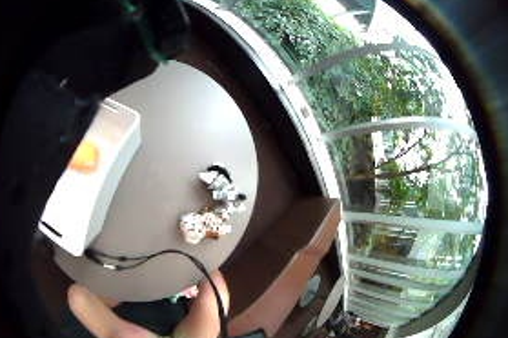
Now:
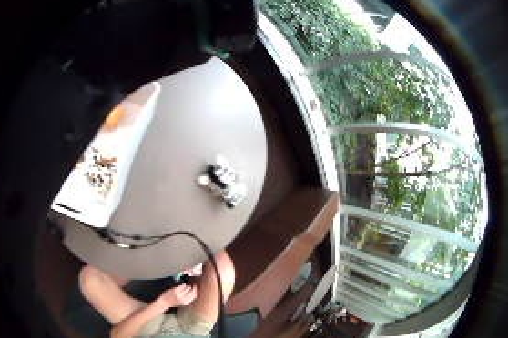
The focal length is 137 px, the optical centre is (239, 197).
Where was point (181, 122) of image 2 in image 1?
[166, 139]
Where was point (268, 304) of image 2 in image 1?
[274, 322]
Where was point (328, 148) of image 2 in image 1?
[325, 155]
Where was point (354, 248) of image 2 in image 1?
[362, 254]
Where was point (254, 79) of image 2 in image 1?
[245, 93]
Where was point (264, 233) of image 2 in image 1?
[266, 249]
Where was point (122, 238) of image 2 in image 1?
[108, 260]
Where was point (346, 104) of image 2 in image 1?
[339, 109]
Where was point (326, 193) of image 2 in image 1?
[327, 202]
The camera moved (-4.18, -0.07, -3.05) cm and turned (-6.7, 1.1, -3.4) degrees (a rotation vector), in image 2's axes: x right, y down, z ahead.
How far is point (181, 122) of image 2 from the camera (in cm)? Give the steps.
Same point in image 1: (166, 139)
Lens distortion: too large to triangulate
Estimated depth ≈ 38.9 cm
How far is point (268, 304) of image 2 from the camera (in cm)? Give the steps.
Same point in image 1: (274, 322)
Lens distortion: too large to triangulate
Estimated depth ≈ 89.8 cm
